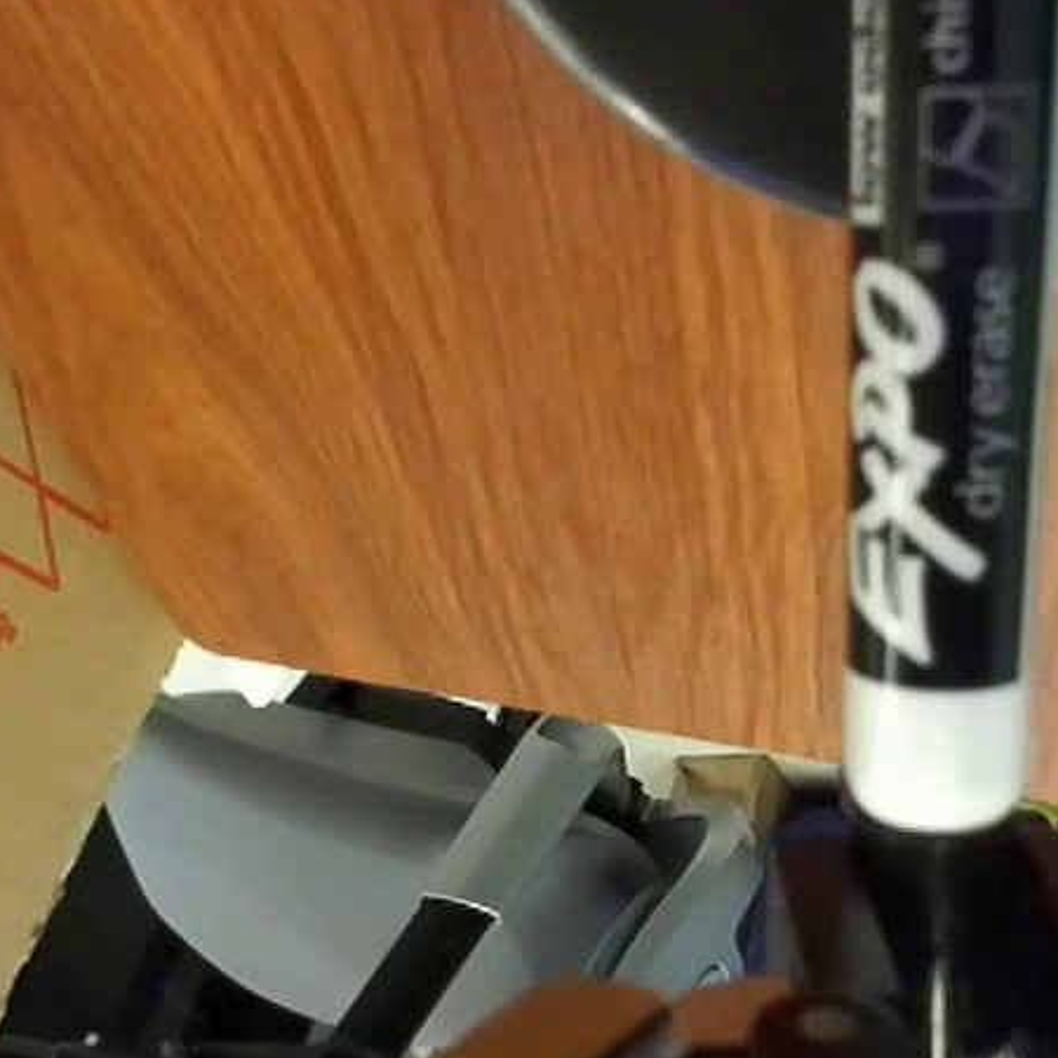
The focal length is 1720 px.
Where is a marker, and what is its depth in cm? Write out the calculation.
Position in the image: (929, 372)
Edges: (852, 365), (1045, 367)
Size in the image = √((1045 − 852)² + (367 − 365)²) = 193 px
Real size ≈ 1.5 cm
Depth = focal length × real size ÷ size in the image = 1720 × 1.5 ÷ 193 = 13.4 cm
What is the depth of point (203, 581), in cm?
42.3
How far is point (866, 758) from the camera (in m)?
0.155
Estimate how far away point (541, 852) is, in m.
1.207
